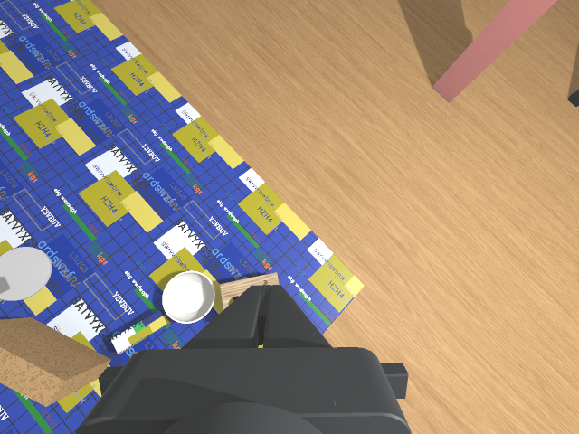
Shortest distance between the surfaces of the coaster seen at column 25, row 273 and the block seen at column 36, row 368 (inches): 1.2 inches
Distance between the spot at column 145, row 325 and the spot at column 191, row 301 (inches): 3.0 inches
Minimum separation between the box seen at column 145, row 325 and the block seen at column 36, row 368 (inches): 0.7 inches
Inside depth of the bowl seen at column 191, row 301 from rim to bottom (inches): 0.8 inches
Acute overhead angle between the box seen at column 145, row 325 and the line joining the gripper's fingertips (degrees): 33 degrees
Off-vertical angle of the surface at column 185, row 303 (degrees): 90 degrees
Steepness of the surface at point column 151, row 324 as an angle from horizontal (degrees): 0 degrees
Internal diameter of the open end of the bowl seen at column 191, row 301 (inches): 3.1 inches
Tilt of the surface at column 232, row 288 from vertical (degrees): 90 degrees
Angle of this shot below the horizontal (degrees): 70 degrees
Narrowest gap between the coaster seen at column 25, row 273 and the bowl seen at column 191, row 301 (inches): 7.3 inches
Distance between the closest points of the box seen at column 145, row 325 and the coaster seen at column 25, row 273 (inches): 5.7 inches
